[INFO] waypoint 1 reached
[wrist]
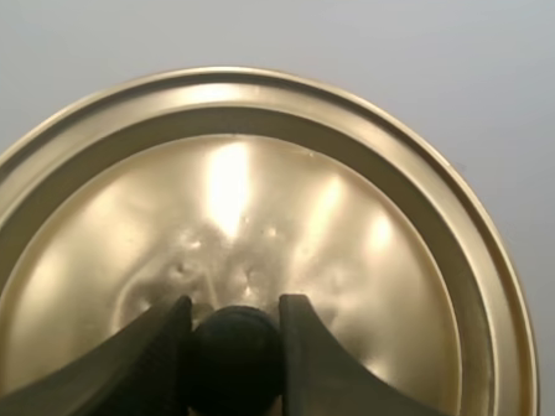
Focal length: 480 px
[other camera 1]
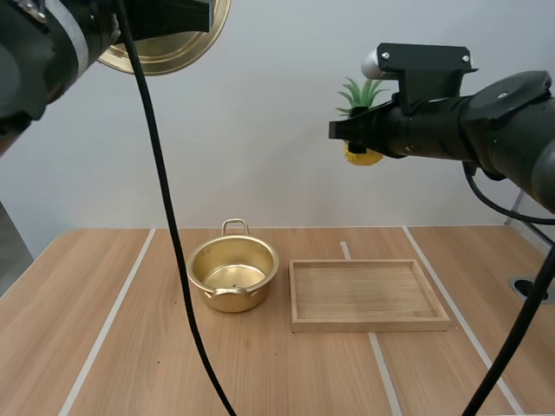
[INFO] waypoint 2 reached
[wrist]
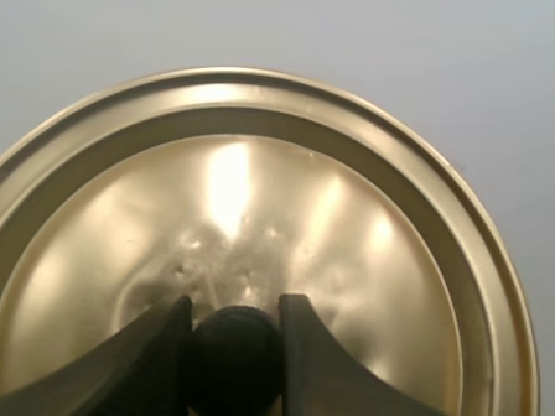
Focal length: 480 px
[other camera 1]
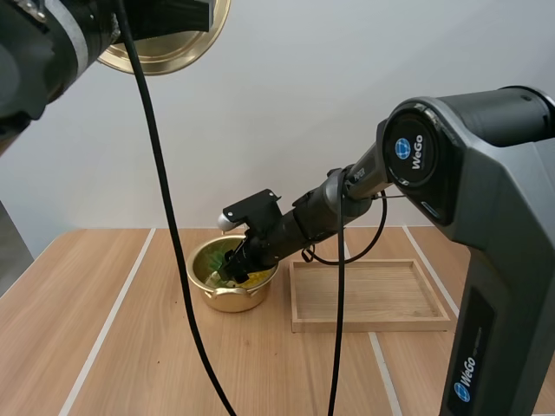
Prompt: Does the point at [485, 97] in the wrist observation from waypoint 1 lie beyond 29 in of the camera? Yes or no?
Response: No

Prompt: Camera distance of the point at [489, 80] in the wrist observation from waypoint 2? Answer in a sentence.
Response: I'd say 15.7 in.

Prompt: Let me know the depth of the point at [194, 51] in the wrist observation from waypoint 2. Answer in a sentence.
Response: It's 15.2 in away.

